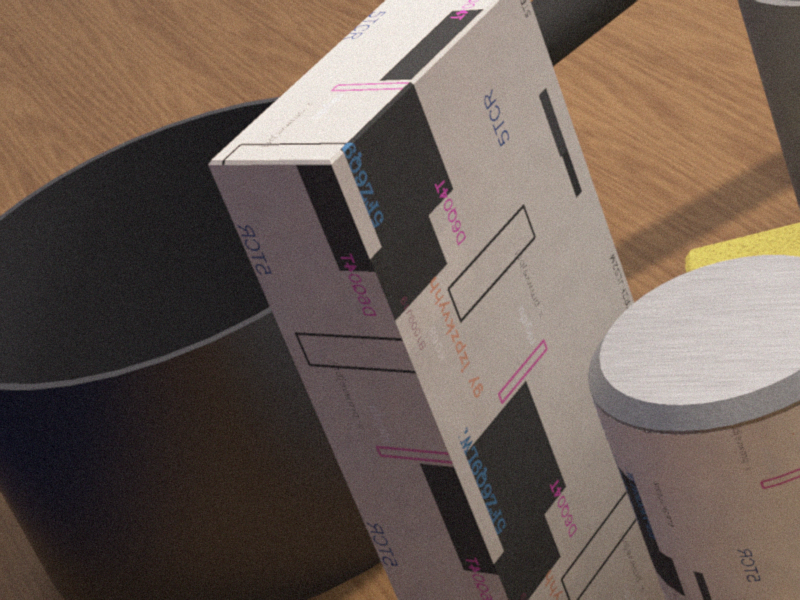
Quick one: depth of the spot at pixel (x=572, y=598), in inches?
23.0 in
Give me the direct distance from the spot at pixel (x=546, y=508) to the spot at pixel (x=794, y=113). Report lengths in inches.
7.9 in
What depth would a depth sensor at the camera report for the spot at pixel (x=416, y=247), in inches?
20.8 in
